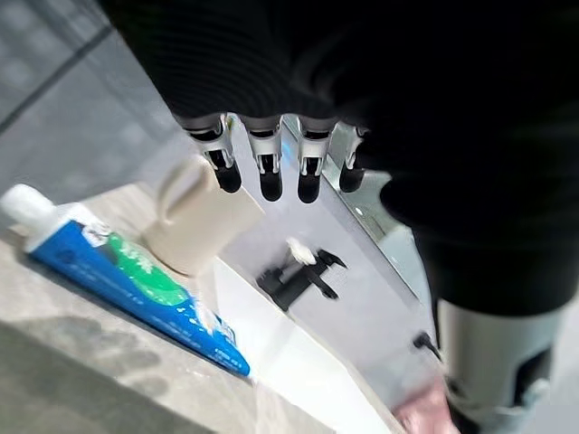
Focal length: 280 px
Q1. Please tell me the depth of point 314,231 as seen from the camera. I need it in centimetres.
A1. 69.9 cm

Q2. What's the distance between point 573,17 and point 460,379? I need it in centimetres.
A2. 9.1 cm

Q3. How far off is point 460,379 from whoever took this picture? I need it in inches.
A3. 3.4 in

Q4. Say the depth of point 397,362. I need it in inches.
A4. 35.9 in

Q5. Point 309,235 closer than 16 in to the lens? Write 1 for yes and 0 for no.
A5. 0

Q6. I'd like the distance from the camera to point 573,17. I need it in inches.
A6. 1.4 in

